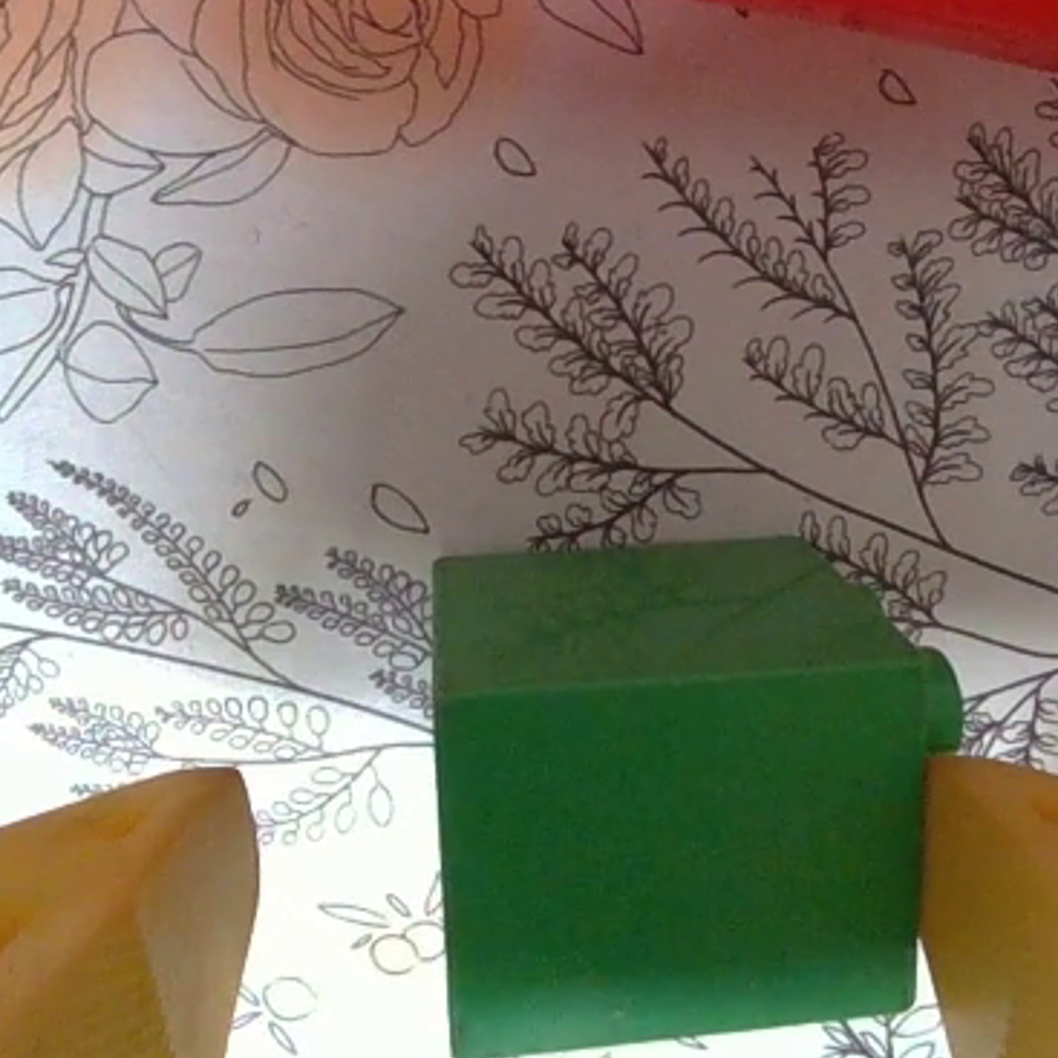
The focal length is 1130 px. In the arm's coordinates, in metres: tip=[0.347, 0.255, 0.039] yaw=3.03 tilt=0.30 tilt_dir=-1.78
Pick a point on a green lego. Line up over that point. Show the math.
Green lego: pixel (687, 736)
Spot straight below the gripper: (584, 817)
Error right in the image ≈ 0.008 m
Error up in the image ≈ 0.008 m
Image right, in the arm's axes = (cos(yaw), sin(yaw)) = (cos(3.03), sin(3.03)) = (-0.994, 0.111)
Image up, in the arm's axes = (-sin(yaw), cos(yaw)) = (-0.111, -0.994)
Move = error right * image right + error up * image up = 0.008 * (-0.994, 0.111) + 0.008 * (-0.111, -0.994) = (-0.009, -0.007) m
Target = tip + move = (0.347, 0.255) + (-0.009, -0.007) = (0.338, 0.248) m
Distance to move = sqrt((-0.009)^2 + (-0.007)^2) = 0.011 m
Lined up before moving (within 0.02 m)? 0.011 < 0.02, so yes
